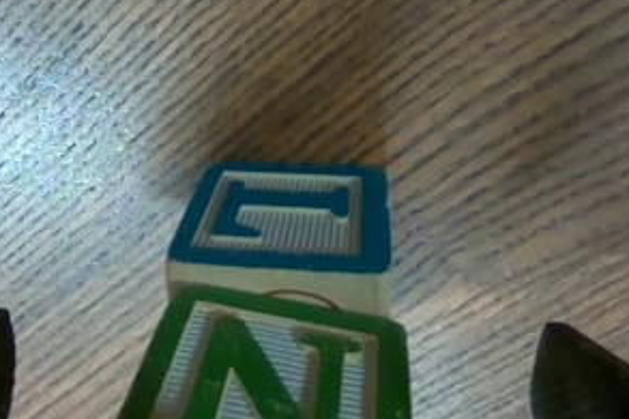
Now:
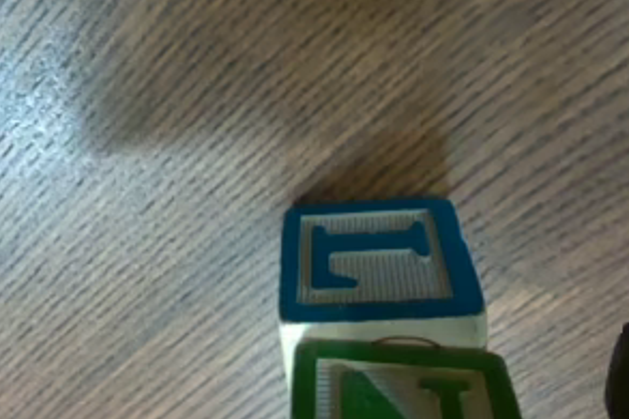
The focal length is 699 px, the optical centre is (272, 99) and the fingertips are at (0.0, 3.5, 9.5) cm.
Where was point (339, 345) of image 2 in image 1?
[225, 292]
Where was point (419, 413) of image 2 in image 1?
[293, 367]
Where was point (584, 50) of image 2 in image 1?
[540, 15]
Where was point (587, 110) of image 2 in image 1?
[540, 84]
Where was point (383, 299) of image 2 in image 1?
[284, 251]
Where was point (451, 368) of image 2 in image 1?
[343, 329]
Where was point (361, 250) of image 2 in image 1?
[276, 206]
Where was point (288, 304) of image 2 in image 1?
[181, 245]
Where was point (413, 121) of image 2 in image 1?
[350, 79]
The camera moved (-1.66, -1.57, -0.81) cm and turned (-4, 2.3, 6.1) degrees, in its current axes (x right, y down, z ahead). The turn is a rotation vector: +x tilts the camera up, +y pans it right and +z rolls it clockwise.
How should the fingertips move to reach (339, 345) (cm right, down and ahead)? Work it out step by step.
Match in image 1: (225, 292)
Lens distortion: small
Corrected for the turn = (225, 292) rotated by (4, -2.3, -6.1) degrees = (216, 246)
Disparity in x = 216 - 339 = -123 px
Pixels from centre = 216 - 272 = -56 px
Depth = (focal length * move right - pixels from centre * move ahead) / disparity = (699 * (-1.66) - (-56) * (-0.81)) / (-123) = (-1160.34 - 45.36) / (-123) = -1205.7 / (-123) = 9.8 cm
Right of the camera = (x - centre x) * depth / focal length = (339 - 272) * 9.8 / 699 = 0.9 cm
Down from the camera = (y - centre y) * depth / focal length = (345 - 99) * 9.8 / 699 = 3.4 cm
Offset = (right, down, depth) - fingertips = (0.9, 3.4, 9.8) - (0.0, 3.5, 9.5) = (0.9, -0.1, 0.3) cm
Between the fingers? yes
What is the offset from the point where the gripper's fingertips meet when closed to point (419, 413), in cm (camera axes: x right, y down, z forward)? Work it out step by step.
Match in image 1: (293, 367)
Lens distortion: small
Corrected for the turn = (293, 367) rotated by (4, -2.3, -6.1) degrees = (290, 310)
Disparity in x = 290 - 419 = -129 px
Pixels from centre = 290 - 272 = 18 px
Depth = (focal length * move right - pixels from centre * move ahead) / disparity = (699 * (-1.66) - 18 * (-0.81)) / (-129) = (-1160.34 - (-14.58)) / (-129) = -1145.76 / (-129) = 8.9 cm
Right of the camera = (x - centre x) * depth / focal length = (419 - 272) * 8.9 / 699 = 1.9 cm
Down from the camera = (y - centre y) * depth / focal length = (413 - 99) * 8.9 / 699 = 4.0 cm
Offset = (right, down, depth) - fingertips = (1.9, 4.0, 8.9) - (0.0, 3.5, 9.5) = (1.9, 0.5, -0.6) cm
Between the fingers? yes
